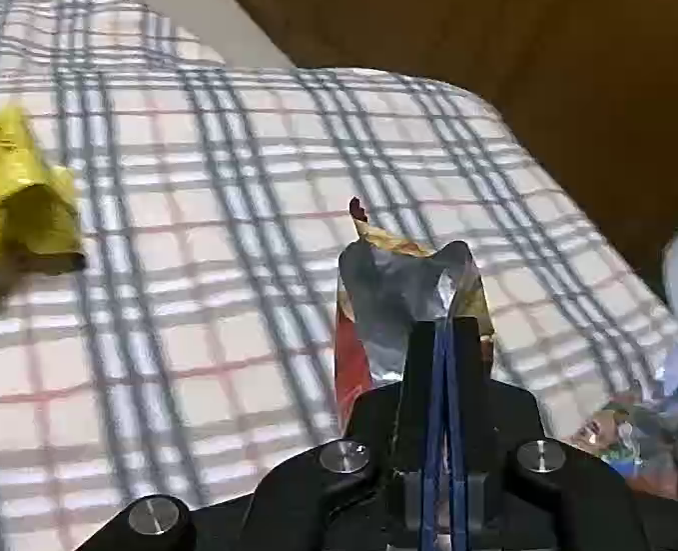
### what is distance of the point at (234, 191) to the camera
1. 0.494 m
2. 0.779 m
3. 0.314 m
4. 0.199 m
3

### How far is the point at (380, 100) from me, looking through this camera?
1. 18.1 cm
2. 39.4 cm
2

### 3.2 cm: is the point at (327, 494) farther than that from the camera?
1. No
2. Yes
2

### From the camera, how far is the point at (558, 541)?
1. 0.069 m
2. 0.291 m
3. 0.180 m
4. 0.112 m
1

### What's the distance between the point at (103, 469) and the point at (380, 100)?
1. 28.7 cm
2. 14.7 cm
1

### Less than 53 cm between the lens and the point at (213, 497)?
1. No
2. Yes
2

